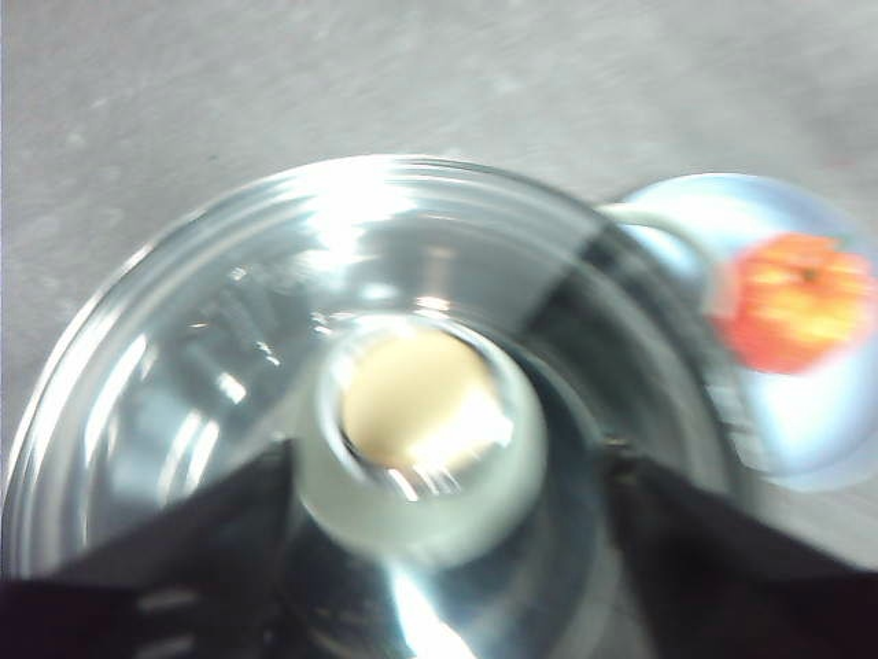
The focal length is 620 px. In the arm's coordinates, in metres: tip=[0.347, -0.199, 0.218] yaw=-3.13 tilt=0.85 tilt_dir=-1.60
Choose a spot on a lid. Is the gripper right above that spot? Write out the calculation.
Lid: at (446, 328)
Going straight down, the gripper lands at: (446, 475)
Offset right in the picture ≈ -0.001 m
Offset up in the picture ≈ 0.038 m
Picture right, in the arm's axes = (cos(yaw), sin(yaw)) = (cos(-3.13), sin(-3.13)) = (-1.000, -0.012)
Picture up, in the arm's axes = (-sin(yaw), cos(yaw)) = (0.012, -1.000)
Move = offset right × picture right + offset up × picture up = -0.001 × (-1.000, -0.012) + 0.038 × (0.012, -1.000) = (0.001, -0.038) m
Goal = tip + move = (0.347, -0.199) + (0.001, -0.038) = (0.348, -0.237) m
Length of the move = √(0.001² + (-0.038)²) = 0.038 m
Lined up (within 0.02 m)? 0.038 ≥ 0.02, so no
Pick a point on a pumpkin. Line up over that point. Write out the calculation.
Pumpkin: at (803, 302)
Going straight down, the gripper lands at: (446, 475)
Offset right in the picture ≈ 0.196 m
Offset up in the picture ≈ 0.132 m
Picture right, in the arm's axes = (cos(yaw), sin(yaw)) = (cos(-3.13), sin(-3.13)) = (-1.000, -0.012)
Picture up, in the arm's axes = (-sin(yaw), cos(yaw)) = (0.012, -1.000)
Move = offset right × picture right + offset up × picture up = 0.196 × (-1.000, -0.012) + 0.132 × (0.012, -1.000) = (-0.194, -0.134) m
Goal = tip + move = (0.347, -0.199) + (-0.194, -0.134) = (0.153, -0.333) m
Length of the move = √((-0.194)² + (-0.134)²) = 0.236 m
Lined up before moving (within 0.02 m)? 0.236 ≥ 0.02, so no
